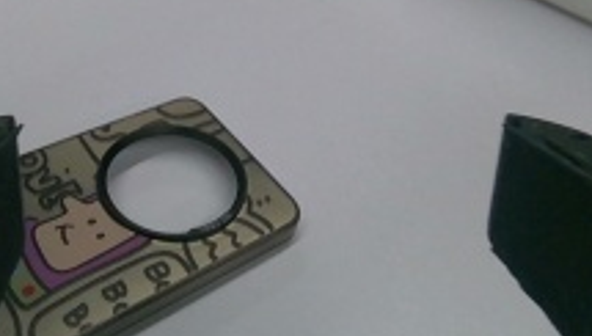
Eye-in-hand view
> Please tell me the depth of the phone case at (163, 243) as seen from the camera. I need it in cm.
20.2 centimeters
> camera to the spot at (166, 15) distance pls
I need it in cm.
31.2 centimeters
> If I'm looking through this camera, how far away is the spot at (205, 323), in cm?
19.8 centimeters
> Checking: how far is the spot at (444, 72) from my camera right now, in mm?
321 millimeters
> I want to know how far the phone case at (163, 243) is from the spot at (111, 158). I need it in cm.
4.4 centimeters
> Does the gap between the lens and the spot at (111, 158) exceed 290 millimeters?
no
